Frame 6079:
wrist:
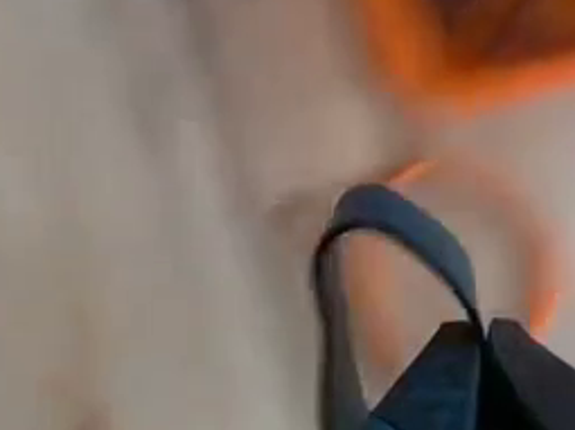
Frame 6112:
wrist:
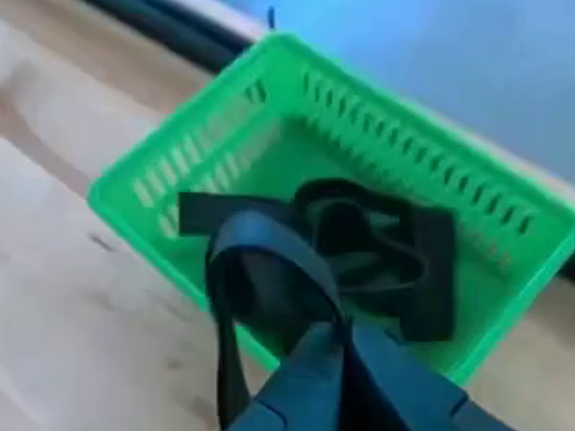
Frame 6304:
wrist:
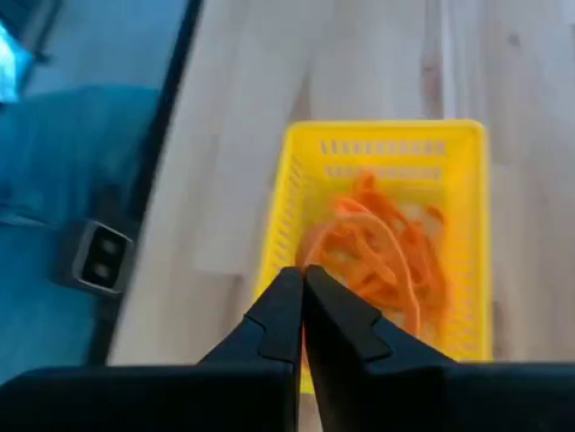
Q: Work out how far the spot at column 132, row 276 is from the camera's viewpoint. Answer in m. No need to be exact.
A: 0.30 m
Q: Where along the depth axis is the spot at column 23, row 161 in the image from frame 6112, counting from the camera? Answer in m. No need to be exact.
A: 0.32 m
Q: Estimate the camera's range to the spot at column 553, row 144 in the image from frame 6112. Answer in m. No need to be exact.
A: 1.16 m
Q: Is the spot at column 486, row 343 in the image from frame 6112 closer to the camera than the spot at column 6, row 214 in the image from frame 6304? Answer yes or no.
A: yes
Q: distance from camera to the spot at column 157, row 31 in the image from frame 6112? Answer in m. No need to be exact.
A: 0.34 m
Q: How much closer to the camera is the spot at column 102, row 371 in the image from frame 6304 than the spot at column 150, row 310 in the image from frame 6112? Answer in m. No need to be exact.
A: 0.24 m
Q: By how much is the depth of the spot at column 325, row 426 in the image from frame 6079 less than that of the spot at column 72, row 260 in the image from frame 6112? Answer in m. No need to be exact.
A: 0.09 m
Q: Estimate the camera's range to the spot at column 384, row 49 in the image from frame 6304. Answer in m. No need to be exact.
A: 0.32 m
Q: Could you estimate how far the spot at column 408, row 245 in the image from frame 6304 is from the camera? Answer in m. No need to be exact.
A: 0.23 m
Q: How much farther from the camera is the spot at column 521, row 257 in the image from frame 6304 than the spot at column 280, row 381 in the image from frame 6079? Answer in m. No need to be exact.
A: 0.05 m
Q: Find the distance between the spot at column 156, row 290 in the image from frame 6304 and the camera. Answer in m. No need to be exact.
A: 0.29 m
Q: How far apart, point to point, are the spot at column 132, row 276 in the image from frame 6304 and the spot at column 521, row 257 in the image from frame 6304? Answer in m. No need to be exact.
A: 0.27 m
